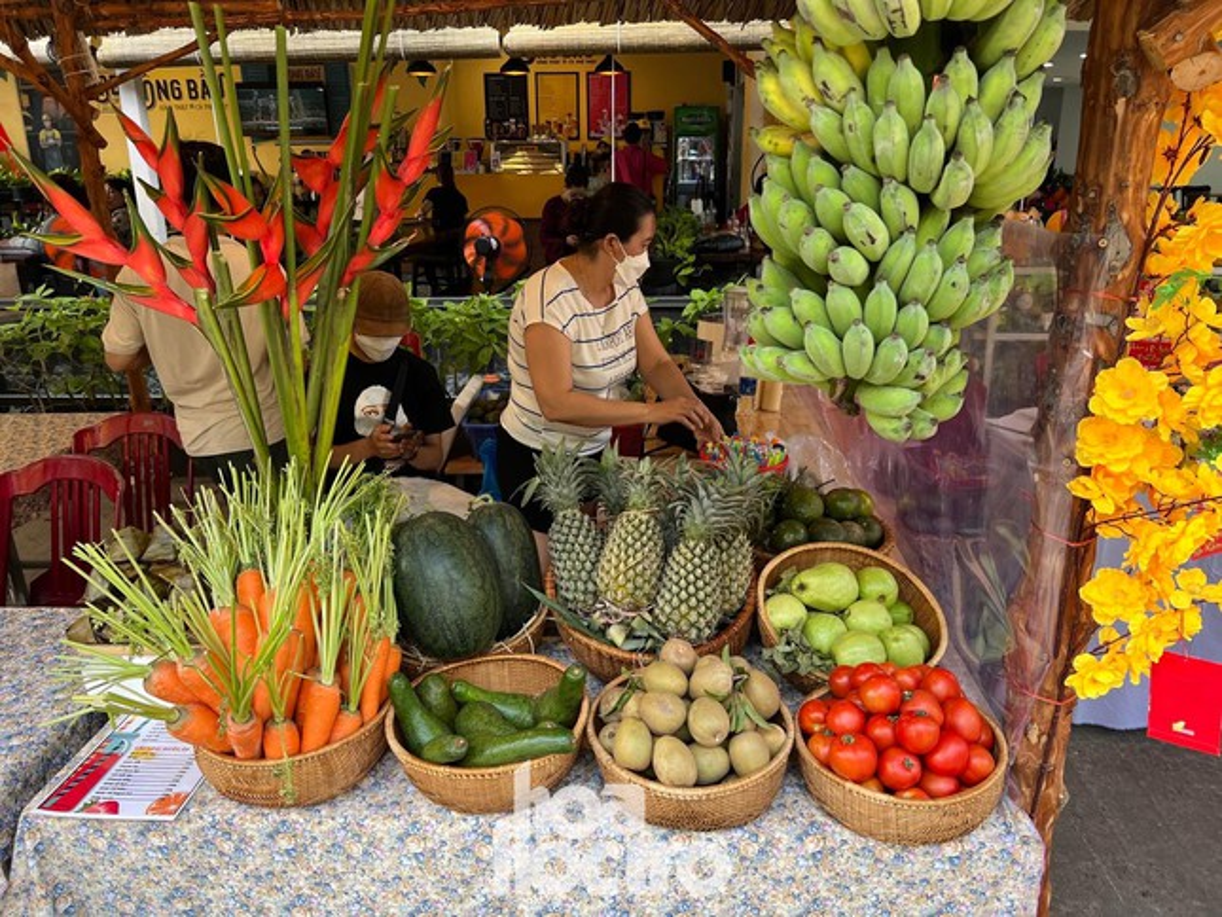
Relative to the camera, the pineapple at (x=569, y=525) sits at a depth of 1.853 m.
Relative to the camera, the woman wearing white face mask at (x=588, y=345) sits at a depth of 2.611 m.
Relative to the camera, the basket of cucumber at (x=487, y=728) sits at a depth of 1.614 m.
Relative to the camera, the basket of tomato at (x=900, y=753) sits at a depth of 1.536 m.
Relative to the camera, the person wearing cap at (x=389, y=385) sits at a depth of 2.800 m.
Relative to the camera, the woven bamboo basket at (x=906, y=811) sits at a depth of 1.507 m.
